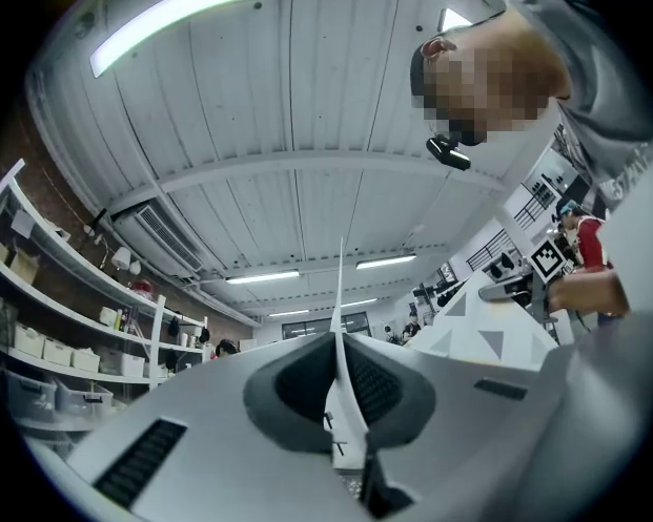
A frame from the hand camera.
pixel 433,176 or pixel 243,131 in front: pixel 243,131
pixel 292,152 or pixel 328,201 in front: pixel 292,152
pixel 410,268 or pixel 231,264 in front: pixel 231,264
pixel 313,314 z-depth: 551 cm
pixel 433,176–pixel 231,264 distance: 343 cm
Distance (pixel 313,314, pixel 410,268): 356 cm
